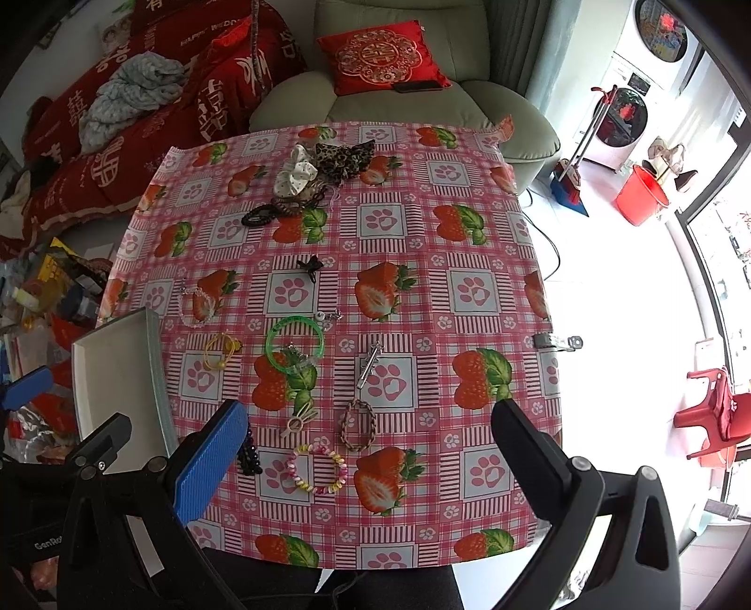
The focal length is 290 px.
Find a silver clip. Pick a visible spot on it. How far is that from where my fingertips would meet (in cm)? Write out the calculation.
Where the fingertips would meet: pixel (370, 399), depth ≈ 12.9 cm
Silver clip: pixel (376, 348), depth ≈ 35.7 cm
Forward = object depth − fingertip depth = 35.7 − 12.9 = 22.8 cm
Right of the fingertips ≈ 0.9 cm
Down from the fingertips ≈ -0.1 cm
Straight-line distance = √(forward² + right² + down²) = √(22.8² + 0.9² + (-0.1)²) = 22.8 cm
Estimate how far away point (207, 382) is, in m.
0.35
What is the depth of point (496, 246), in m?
0.42
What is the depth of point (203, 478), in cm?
7.2
